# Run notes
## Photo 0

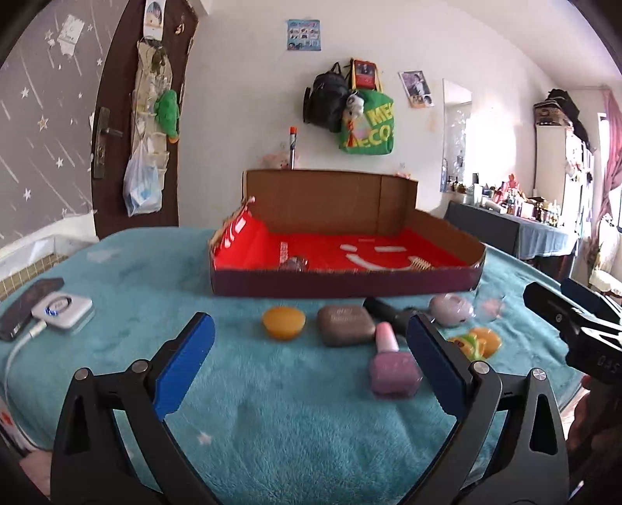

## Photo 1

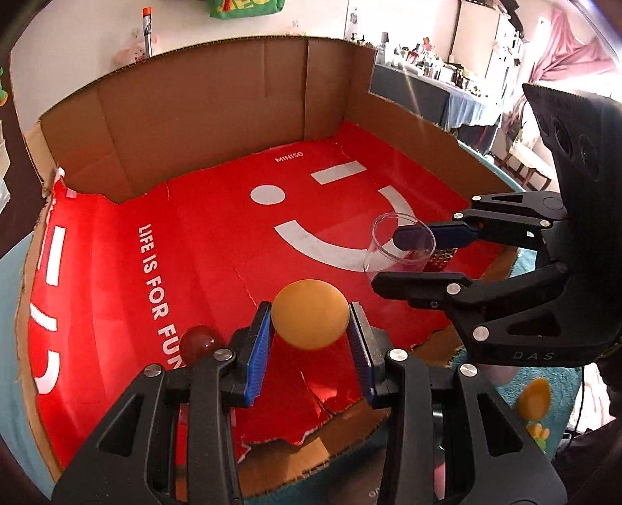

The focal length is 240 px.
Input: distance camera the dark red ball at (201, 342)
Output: Around 10.6 cm
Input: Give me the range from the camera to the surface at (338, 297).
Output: Around 11.5 cm
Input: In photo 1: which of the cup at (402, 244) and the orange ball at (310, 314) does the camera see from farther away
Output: The cup
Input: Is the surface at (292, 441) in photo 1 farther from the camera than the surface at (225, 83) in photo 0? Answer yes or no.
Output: No
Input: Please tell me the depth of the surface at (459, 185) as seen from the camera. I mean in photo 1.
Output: Around 19.7 cm
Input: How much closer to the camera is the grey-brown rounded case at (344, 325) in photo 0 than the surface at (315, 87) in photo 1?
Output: 3.4 cm
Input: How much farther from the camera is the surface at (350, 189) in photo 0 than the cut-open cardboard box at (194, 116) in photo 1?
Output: 29.5 cm
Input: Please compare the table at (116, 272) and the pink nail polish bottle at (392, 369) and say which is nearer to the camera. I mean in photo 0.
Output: The pink nail polish bottle
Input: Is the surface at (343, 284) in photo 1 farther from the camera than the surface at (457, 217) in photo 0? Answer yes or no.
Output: No
